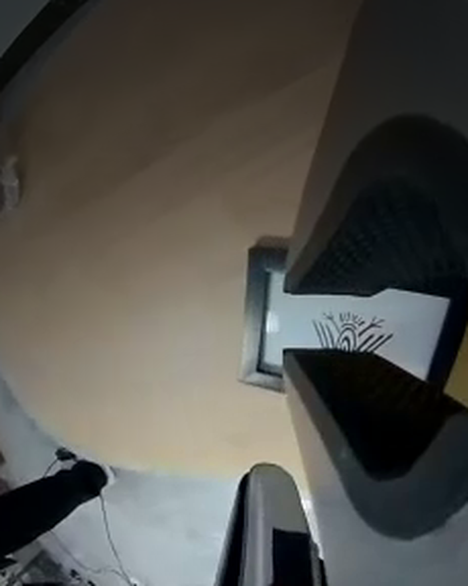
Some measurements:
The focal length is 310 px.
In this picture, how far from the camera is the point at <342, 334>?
Somewhere near 231 millimetres.
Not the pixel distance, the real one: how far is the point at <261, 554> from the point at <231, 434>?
Roughly 178 millimetres.
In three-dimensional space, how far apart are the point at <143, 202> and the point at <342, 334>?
~193 millimetres
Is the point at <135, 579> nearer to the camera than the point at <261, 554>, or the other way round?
The point at <261, 554>, by the look of it.
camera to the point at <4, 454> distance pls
The camera is 1736 millimetres from the point at <4, 454>.
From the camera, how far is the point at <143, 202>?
It's roughly 257 millimetres from the lens.
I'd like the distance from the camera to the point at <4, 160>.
296 millimetres, roughly.
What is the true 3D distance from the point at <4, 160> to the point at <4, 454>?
Looks like 2488 millimetres.
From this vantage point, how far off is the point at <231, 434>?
The camera is 299 millimetres from the point at <231, 434>.
